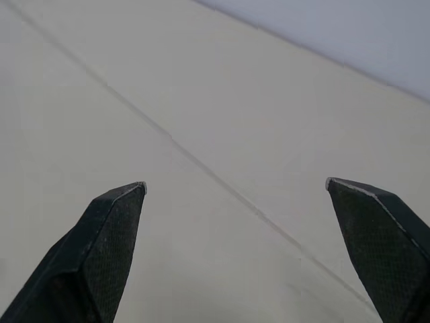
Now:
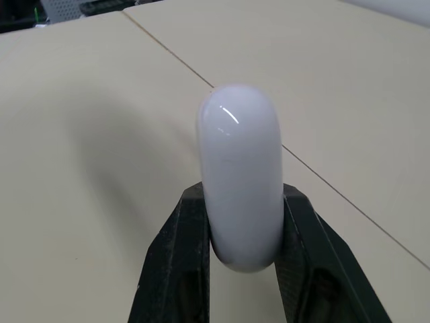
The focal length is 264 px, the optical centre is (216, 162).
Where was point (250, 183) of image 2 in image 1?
out of view
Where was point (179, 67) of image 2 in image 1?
[50, 40]
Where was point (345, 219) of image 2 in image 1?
[156, 140]
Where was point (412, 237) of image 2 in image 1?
[201, 150]
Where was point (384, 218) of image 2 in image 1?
[185, 140]
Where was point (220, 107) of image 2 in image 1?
out of view
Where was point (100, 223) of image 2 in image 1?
out of view
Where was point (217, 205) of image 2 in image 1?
out of view
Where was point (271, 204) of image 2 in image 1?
out of view
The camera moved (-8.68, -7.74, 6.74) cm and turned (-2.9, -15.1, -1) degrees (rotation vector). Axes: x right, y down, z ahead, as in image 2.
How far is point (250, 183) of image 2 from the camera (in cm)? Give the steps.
Same point in image 1: out of view, so can't triangulate
Estimated depth ≈ 6.4 cm
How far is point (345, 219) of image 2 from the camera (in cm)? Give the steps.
Same point in image 1: (156, 140)
Lens distortion: small
Corrected for the turn = (156, 140) rotated by (2.9, 15.1, 1) degrees = (227, 127)
Disparity in x = 227 − 345 = -118 px
Pixels from centre = 227 − 216 = 11 px
Depth = (focal length × move right − pixels from centre × move ahead) ÷ disparity = (264 × (-8.68) − 11 × 6.74) ÷ (-118) = (-2291.52 − 74.14) ÷ (-118) = -2365.66 ÷ (-118) = 20.0 cm
